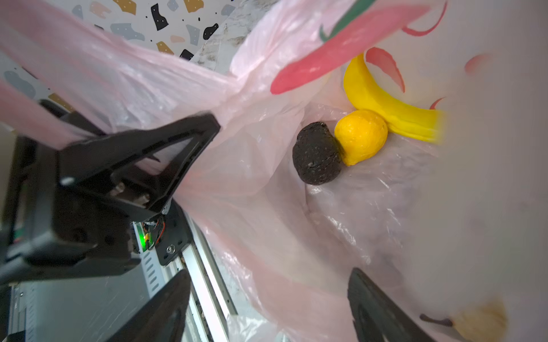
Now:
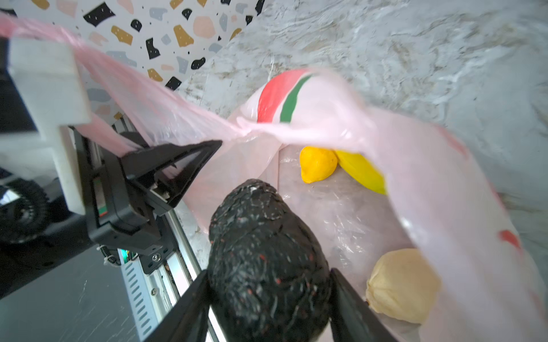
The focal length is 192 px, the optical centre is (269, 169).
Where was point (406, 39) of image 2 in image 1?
out of view
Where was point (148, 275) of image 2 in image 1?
[164, 267]
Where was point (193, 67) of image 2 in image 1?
[205, 36]
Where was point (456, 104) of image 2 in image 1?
out of view
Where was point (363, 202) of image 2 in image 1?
[422, 194]
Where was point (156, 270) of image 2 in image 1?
[172, 262]
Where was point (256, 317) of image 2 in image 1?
moved
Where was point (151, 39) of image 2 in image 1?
[156, 5]
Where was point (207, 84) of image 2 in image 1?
[220, 53]
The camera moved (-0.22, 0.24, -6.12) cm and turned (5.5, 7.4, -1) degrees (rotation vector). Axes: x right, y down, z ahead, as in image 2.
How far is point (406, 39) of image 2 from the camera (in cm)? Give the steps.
Match in image 1: out of view, so can't triangulate
Estimated depth ≈ 36.4 cm
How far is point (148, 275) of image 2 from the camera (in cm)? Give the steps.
Match in image 1: (164, 267)
Lens distortion: small, but non-square pixels can throw off triangulation
Estimated depth ≈ 34.1 cm
